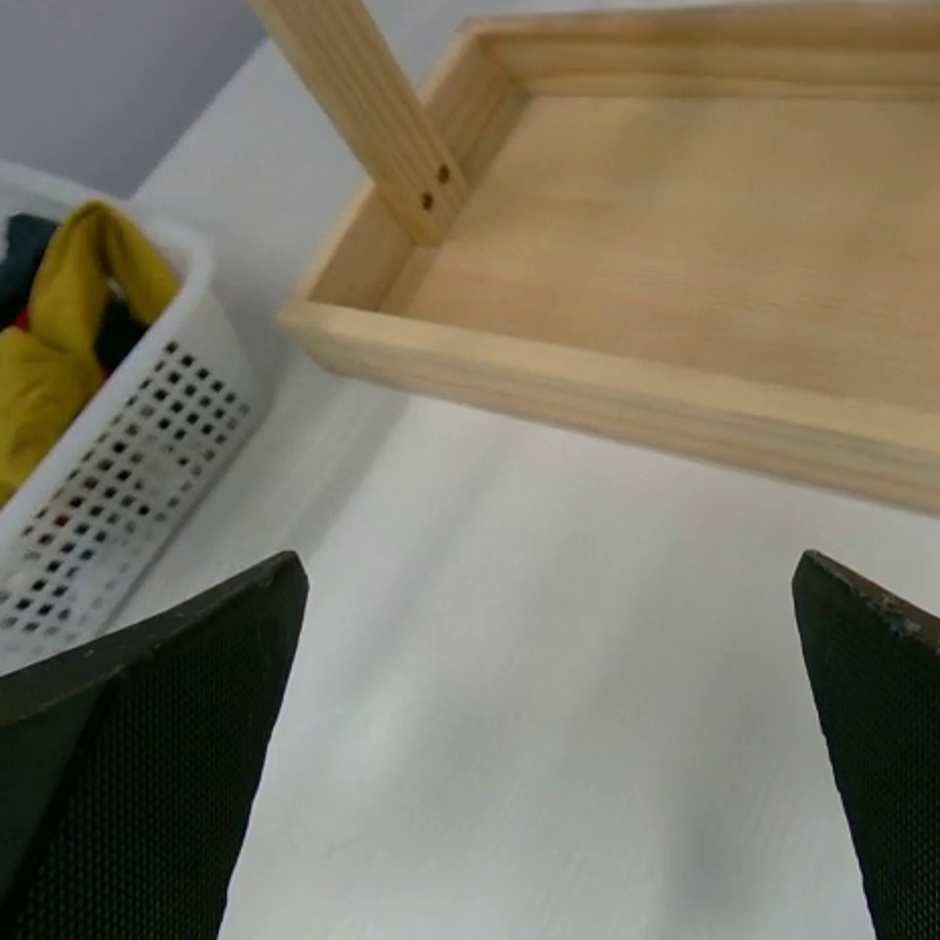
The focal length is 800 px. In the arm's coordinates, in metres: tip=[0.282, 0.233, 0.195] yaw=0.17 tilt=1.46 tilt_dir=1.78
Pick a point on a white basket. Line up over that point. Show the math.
White basket: at (37, 586)
Going straight down, the gripper lands at: (716, 767)
Offset right in the image ≈ -0.300 m
Offset up in the image ≈ 0.090 m
Image right, in the arm's axes = (cos(yaw), sin(yaw)) = (cos(0.17), sin(0.17)) = (0.986, 0.169)
Image up, in the arm's axes = (-sin(yaw), cos(yaw)) = (-0.169, 0.986)
Move = offset right × image right + offset up × image up = -0.300 × (0.986, 0.169) + 0.090 × (-0.169, 0.986) = (-0.311, 0.038) m
Target = tip + move = (0.282, 0.233) + (-0.311, 0.038) = (-0.029, 0.271) m
Distance to move = √((-0.311)² + 0.038²) = 0.313 m
Lined up to begin with (within 0.02 m)? 0.313 ≥ 0.02, so no
